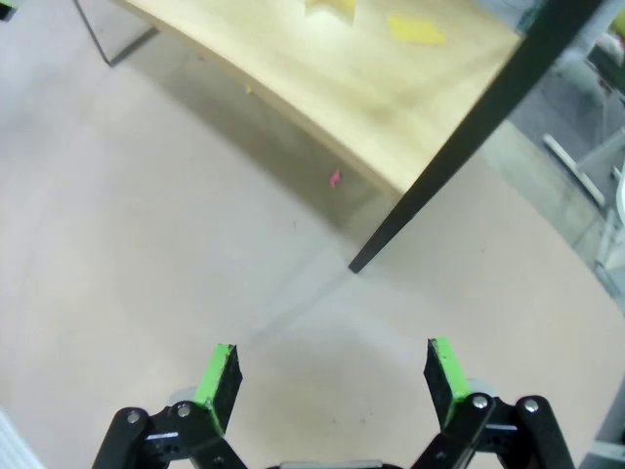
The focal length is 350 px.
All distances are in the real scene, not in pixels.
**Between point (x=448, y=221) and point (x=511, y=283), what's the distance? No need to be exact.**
about 0.10 meters

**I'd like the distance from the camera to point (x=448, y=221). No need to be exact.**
about 0.35 meters

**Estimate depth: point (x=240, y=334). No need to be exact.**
about 0.30 meters

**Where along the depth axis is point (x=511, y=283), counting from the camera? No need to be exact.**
about 0.33 meters

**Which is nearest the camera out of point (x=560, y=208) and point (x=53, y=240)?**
point (x=53, y=240)

